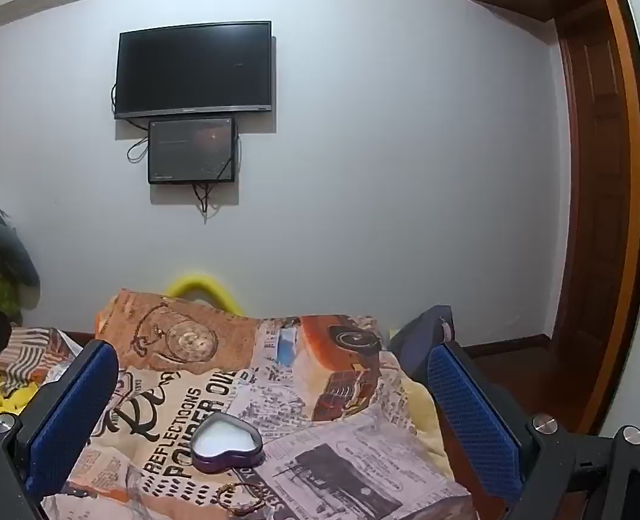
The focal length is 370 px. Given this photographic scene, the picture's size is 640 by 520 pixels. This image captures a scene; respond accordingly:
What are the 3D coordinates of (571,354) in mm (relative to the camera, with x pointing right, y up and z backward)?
(1506, -568, -1764)

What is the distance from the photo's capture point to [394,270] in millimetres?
1800

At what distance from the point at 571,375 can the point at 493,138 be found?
1.388 metres

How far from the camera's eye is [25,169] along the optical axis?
1.406m

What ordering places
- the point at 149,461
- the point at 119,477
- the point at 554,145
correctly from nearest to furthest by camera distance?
the point at 119,477 < the point at 149,461 < the point at 554,145

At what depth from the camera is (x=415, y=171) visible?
171.6cm

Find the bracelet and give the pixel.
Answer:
[242, 498]

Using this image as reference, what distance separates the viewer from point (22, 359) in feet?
2.939

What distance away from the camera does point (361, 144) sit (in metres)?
1.652

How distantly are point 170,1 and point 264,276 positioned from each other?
1453mm

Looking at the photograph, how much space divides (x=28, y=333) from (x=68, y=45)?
143.6 centimetres

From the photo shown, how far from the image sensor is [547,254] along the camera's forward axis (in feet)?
6.381

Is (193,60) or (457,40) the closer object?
(193,60)

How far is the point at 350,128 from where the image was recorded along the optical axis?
5.352 feet

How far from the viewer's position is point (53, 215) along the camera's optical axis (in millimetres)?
1482

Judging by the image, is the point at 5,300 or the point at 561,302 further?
the point at 561,302

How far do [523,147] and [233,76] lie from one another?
5.188 ft

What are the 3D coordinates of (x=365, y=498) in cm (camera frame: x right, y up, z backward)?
(6.5, -29.0, -38.2)
